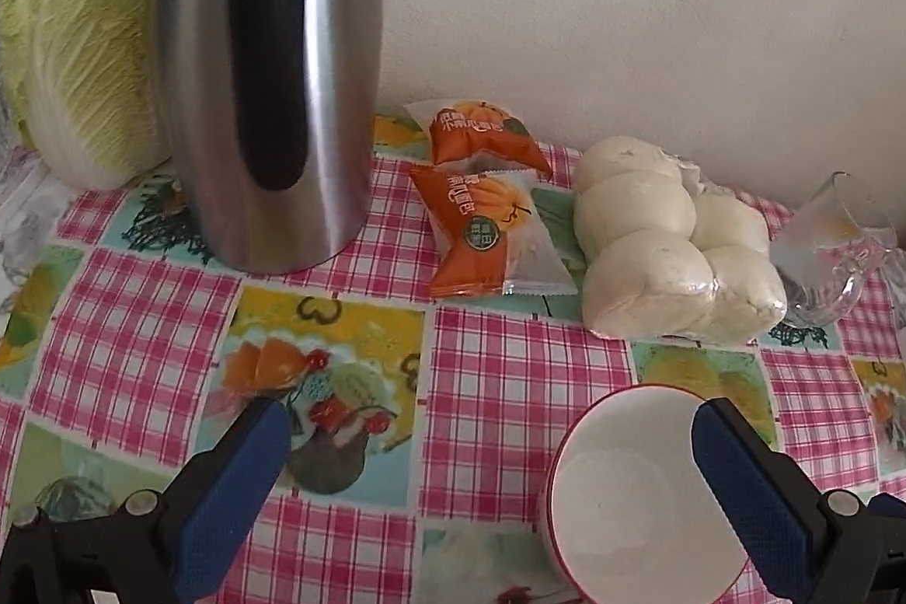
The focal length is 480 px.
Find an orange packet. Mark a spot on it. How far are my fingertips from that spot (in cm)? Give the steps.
Where the fingertips would meet: pixel (487, 389), depth ≈ 13.1 cm
Orange packet: pixel (492, 238), depth ≈ 27.2 cm
Ahead = object depth - fingertip depth = 27.2 - 13.1 = 14.1 cm
Right of the fingertips ≈ 0.3 cm
Down from the fingertips ≈ -5.0 cm
Distance = sqrt(ahead^2 + right^2 + down^2) = sqrt(14.1^2 + 0.3^2 + (-5.0)^2) = 15.0 cm
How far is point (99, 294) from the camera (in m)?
0.229
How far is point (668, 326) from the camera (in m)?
0.282
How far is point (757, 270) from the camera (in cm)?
26.6
